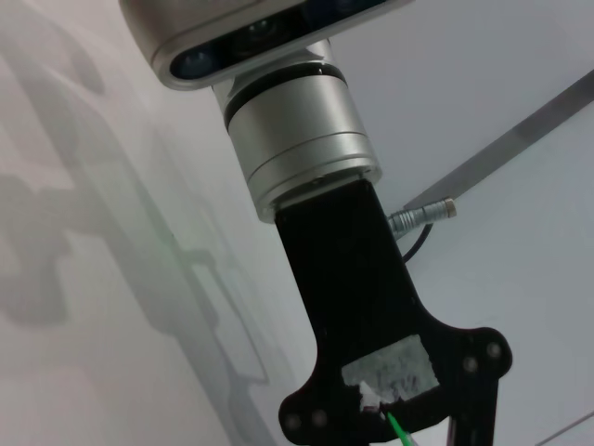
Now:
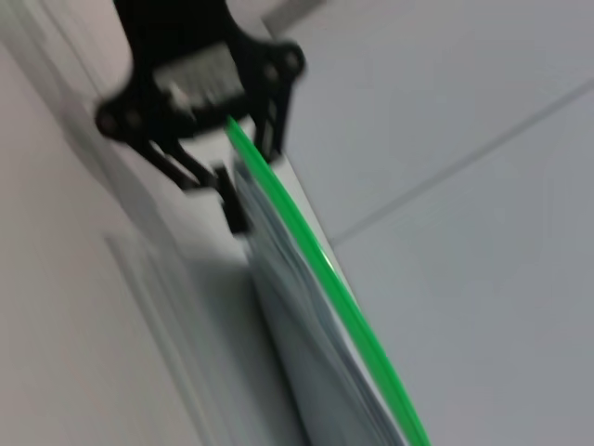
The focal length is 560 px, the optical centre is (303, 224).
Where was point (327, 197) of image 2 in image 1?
hidden
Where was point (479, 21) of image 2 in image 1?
out of view
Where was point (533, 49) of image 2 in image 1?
out of view
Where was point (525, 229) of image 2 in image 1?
out of view
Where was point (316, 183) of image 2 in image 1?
hidden
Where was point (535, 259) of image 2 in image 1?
out of view
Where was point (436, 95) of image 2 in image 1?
out of view
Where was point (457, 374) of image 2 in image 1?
out of view
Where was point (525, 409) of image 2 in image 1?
out of view
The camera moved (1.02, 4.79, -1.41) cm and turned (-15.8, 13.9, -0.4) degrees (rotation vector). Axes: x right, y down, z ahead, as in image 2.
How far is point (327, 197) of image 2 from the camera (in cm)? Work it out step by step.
In image 1: hidden, so can't triangulate
Depth by eye: about 69.2 cm
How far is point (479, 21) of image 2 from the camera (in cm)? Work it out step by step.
In image 1: out of view, so can't triangulate
Depth by eye: about 68.4 cm
